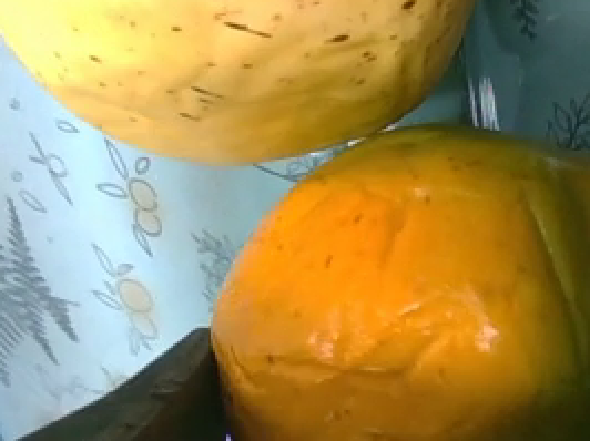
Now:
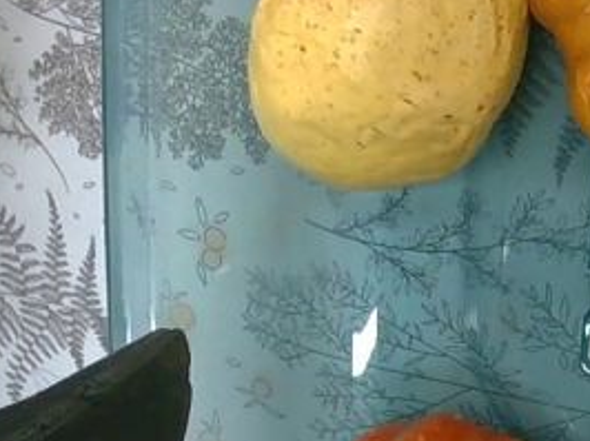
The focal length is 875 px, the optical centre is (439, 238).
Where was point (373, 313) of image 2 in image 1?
hidden
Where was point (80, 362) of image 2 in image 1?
[47, 347]
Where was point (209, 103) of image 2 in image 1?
hidden
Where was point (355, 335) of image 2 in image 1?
hidden
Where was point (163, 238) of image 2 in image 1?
[83, 196]
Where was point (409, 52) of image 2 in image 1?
out of view
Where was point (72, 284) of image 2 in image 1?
[7, 257]
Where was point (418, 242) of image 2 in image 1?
hidden
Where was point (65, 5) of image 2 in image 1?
out of view
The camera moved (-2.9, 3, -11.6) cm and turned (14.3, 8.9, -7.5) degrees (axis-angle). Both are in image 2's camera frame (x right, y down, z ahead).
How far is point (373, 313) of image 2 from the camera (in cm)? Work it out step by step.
Match in image 1: hidden, so can't triangulate
Estimated depth ≈ 30.3 cm
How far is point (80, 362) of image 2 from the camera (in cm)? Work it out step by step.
Match in image 1: (47, 347)
Lens distortion: small
With the camera's turn undone = (47, 347) rotated by (-14.3, -8.9, 7.5) degrees = (-190, 530)
Parallax in x = -190 − 80 = -270 px
Pixels from centre = -190 − 439 = -629 px
Depth = (focal length × move right − pixels from centre × move ahead) / parallax = (875 × (-2.9) − (-629) × (-11.6)) / (-270) = (-2537.5 − 7296.4) / (-270) = -9833.9 / (-270) = 36.4 cm
